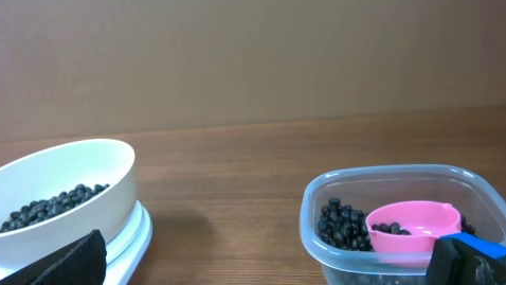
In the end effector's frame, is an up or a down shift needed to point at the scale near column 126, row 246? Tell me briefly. Go down.
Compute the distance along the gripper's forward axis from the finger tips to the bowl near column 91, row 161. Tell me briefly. Roughly 0.282 metres ahead of the tips.
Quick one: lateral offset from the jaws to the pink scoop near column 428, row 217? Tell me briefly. Approximately 0.137 metres right.
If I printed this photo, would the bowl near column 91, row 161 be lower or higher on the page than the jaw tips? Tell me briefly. In the photo, the bowl near column 91, row 161 appears higher than the jaw tips.
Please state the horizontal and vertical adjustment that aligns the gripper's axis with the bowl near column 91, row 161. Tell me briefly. Move the gripper 0.219 metres left and 0.136 metres down.
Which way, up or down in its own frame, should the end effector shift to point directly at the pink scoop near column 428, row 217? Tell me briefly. Move the gripper down.
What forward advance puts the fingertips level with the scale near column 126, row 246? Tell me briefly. Roughly 0.187 metres ahead of the tips.
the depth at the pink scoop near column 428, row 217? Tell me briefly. I'd estimate 0.303 metres.
